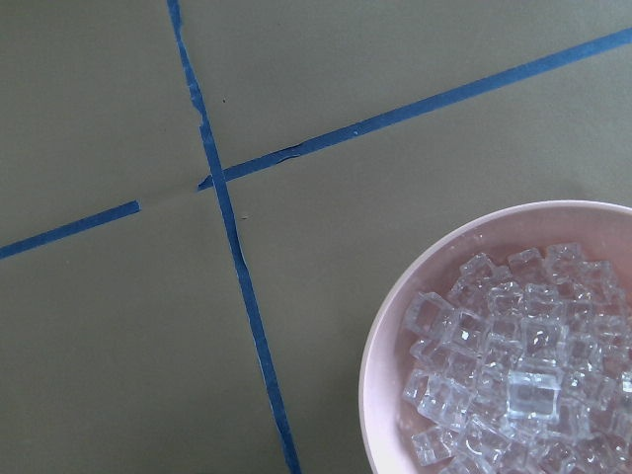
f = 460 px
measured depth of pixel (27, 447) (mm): 387
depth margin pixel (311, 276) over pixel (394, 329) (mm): 69
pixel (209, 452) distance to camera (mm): 356
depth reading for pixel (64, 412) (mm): 382
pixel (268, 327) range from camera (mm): 352
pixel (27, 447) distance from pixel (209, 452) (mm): 167
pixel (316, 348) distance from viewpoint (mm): 344
